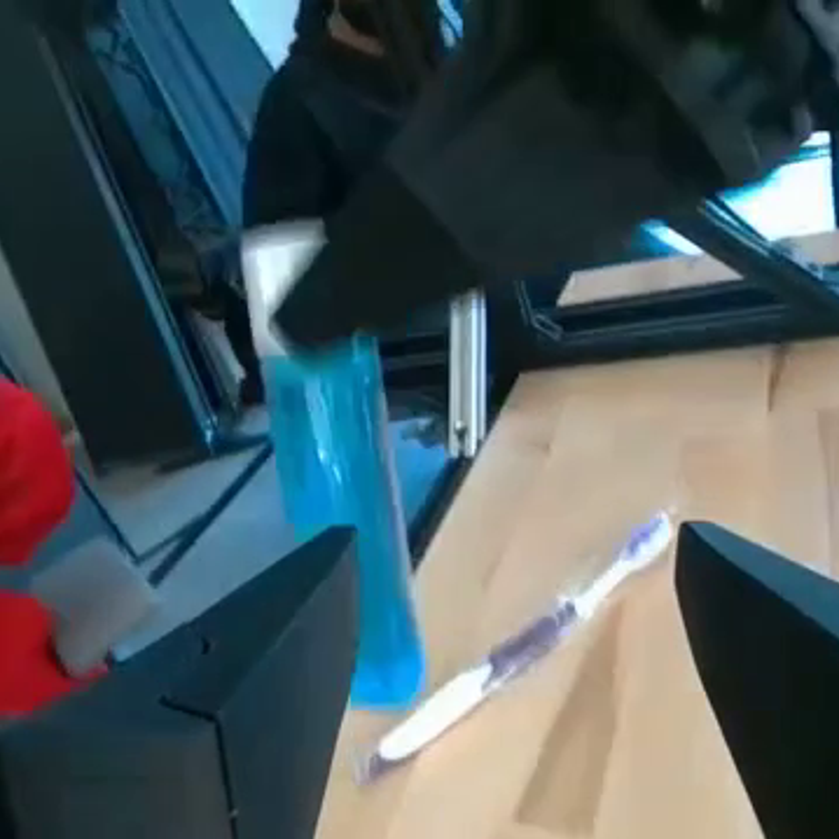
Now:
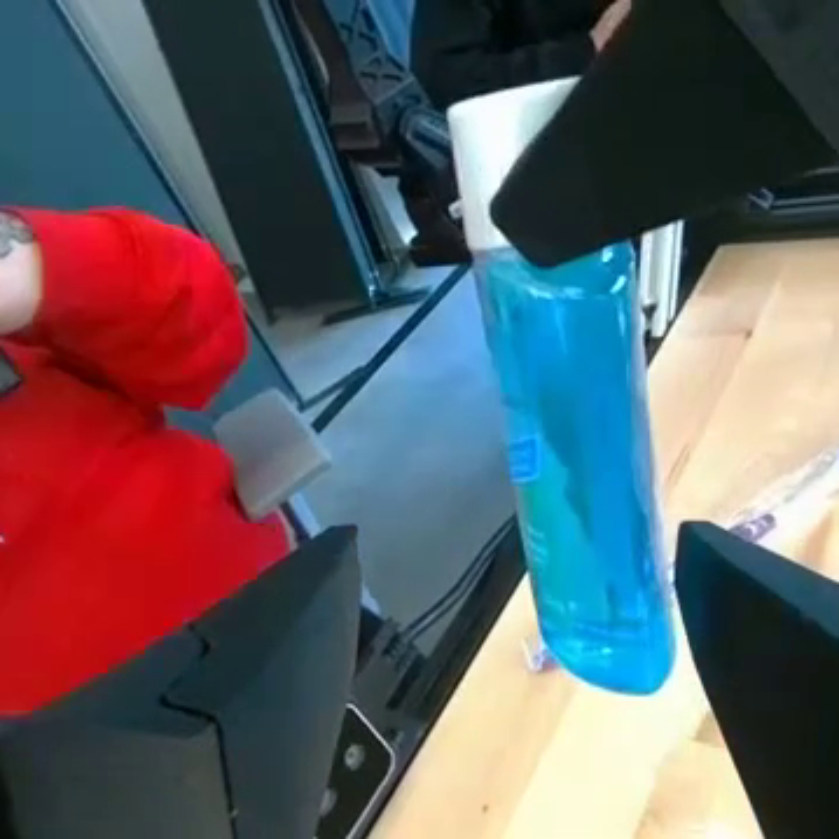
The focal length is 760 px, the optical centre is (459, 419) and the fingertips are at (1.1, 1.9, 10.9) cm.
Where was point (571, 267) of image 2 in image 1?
[331, 361]
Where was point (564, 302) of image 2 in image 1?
[327, 387]
